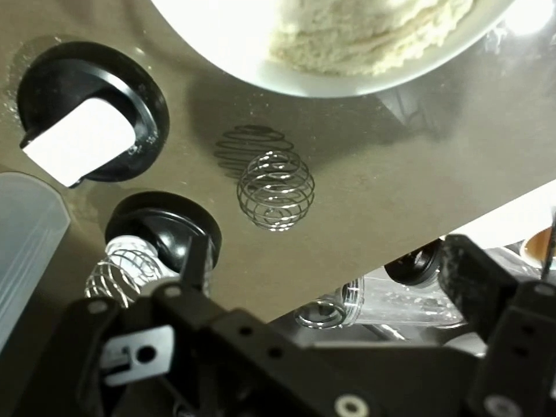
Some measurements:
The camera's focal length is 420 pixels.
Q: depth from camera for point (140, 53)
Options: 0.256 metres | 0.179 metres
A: 0.256 metres
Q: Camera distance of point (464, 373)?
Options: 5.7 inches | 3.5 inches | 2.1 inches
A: 3.5 inches
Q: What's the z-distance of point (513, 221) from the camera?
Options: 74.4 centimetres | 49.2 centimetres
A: 49.2 centimetres
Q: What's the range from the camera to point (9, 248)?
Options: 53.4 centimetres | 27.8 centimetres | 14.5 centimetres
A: 27.8 centimetres
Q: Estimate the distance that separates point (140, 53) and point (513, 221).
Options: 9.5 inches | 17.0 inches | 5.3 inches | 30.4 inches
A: 17.0 inches
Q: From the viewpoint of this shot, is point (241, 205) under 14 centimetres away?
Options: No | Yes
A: No
